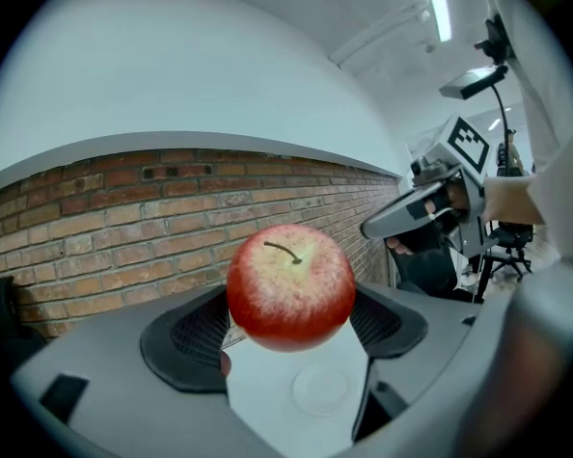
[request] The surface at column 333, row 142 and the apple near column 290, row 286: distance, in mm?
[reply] Roughly 815 millimetres.
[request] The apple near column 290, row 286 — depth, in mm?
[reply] Roughly 59 millimetres.
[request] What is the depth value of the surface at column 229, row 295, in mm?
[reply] Roughly 68 millimetres.
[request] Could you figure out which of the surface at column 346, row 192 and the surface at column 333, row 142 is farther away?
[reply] The surface at column 346, row 192.
